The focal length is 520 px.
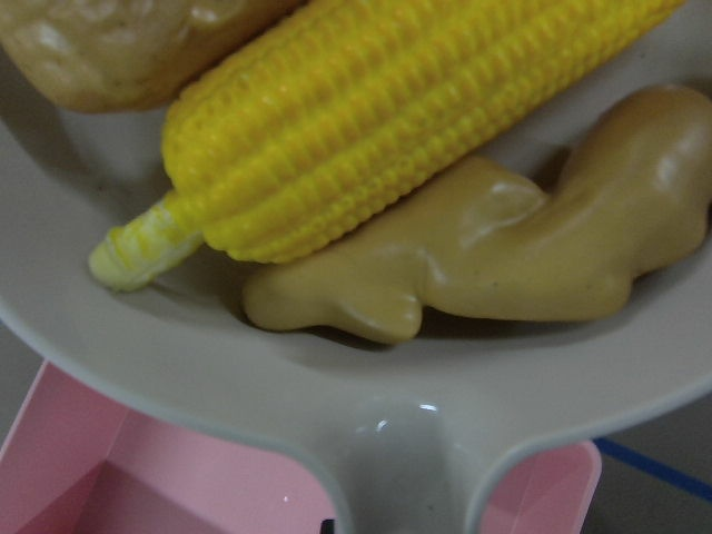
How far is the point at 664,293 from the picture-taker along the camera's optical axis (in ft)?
0.446

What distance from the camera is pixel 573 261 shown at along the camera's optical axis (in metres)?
0.128

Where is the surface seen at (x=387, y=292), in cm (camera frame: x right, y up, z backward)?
(0.8, -0.6, -13.6)

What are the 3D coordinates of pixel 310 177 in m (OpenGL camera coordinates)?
(-0.010, 0.021, -0.118)

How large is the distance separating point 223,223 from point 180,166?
1.6cm

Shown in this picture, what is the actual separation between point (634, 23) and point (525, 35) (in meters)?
0.028

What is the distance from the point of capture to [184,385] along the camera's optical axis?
11.8 centimetres

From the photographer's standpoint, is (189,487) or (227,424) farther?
(189,487)

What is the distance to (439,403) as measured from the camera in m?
0.126

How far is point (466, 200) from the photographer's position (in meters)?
0.132

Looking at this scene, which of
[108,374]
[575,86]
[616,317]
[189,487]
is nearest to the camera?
[108,374]

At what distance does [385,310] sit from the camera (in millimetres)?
137

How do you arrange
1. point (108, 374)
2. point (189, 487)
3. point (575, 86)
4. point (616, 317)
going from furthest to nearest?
1. point (189, 487)
2. point (575, 86)
3. point (616, 317)
4. point (108, 374)

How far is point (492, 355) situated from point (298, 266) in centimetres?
5.7

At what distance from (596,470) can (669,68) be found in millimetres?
193

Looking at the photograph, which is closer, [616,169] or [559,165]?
[616,169]

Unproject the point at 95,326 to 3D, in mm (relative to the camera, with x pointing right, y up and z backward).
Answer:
(-61, -13, -122)

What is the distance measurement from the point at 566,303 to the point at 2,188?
145 millimetres

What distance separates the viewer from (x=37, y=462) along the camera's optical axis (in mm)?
350

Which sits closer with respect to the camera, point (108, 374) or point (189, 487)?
point (108, 374)

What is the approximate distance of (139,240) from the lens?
5.04 inches

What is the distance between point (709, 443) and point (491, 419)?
31.4cm

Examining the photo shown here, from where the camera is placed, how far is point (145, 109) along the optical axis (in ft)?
0.419
